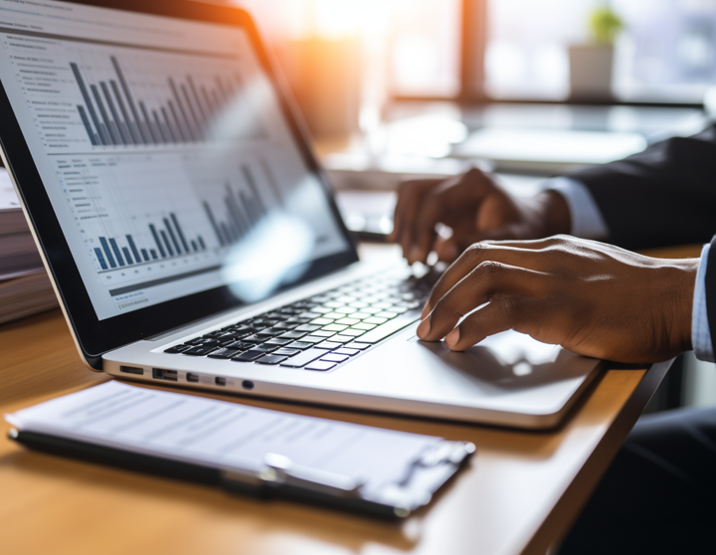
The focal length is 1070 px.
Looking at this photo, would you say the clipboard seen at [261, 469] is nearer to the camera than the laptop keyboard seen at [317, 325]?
yes
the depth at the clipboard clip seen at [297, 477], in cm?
48.9
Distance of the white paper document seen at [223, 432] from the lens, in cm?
52.6
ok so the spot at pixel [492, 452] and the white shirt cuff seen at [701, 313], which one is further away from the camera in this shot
white shirt cuff seen at [701, 313]
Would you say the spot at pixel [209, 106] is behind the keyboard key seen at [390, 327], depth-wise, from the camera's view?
yes
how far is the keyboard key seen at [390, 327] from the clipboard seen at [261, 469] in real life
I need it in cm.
23.3
